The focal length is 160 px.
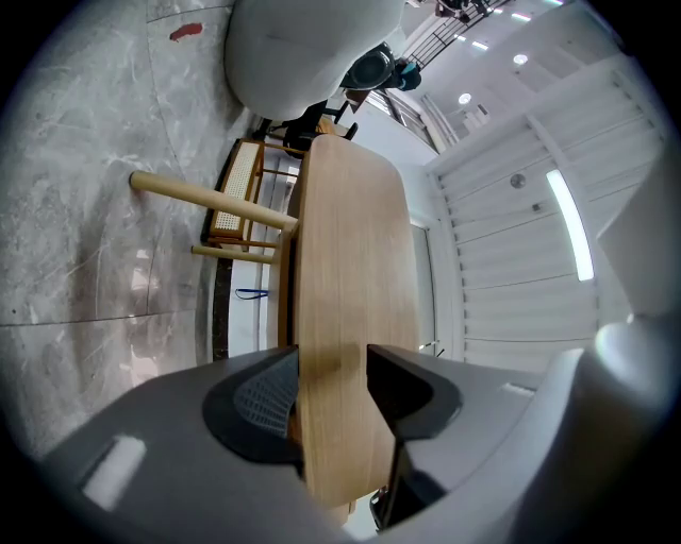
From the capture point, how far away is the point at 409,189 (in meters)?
2.124

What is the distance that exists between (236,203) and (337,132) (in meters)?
2.098

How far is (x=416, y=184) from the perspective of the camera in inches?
89.91

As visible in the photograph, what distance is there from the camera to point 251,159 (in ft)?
2.436

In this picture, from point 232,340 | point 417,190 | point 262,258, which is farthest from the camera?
point 417,190

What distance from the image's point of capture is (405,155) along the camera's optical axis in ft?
7.774

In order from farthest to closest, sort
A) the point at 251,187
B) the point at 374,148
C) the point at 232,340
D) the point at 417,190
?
the point at 417,190 > the point at 374,148 > the point at 232,340 > the point at 251,187

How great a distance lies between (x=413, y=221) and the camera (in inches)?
90.54

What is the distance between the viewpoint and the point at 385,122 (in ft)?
7.833

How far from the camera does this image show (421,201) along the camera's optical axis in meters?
2.237

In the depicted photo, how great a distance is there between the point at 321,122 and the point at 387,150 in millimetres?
1495

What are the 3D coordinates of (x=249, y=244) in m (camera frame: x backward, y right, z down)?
(-0.687, -0.411, -0.111)

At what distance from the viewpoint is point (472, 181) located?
2016 mm

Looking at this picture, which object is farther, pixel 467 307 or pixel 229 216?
pixel 467 307

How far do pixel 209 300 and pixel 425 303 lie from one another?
2450 millimetres

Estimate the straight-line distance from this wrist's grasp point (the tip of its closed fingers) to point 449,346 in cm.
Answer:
276.5

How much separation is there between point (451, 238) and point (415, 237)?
25.92 inches

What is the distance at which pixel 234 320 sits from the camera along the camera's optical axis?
0.906 metres

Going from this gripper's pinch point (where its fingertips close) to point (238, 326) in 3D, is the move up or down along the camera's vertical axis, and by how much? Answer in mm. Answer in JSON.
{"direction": "down", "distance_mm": 323}

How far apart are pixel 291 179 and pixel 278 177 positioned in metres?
0.112

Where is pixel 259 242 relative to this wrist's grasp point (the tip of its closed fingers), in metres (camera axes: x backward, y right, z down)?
(-0.602, -0.383, -0.177)

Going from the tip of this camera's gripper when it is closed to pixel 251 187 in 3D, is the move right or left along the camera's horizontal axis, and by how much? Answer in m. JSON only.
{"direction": "left", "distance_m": 0.454}

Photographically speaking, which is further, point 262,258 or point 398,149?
point 398,149

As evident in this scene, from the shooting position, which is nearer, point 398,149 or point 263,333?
point 263,333

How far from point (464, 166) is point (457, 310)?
2.499 meters

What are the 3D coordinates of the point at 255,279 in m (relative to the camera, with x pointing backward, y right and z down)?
(-1.018, -0.557, 0.076)

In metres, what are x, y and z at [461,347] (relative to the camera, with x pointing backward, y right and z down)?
(-1.971, 1.888, 1.223)
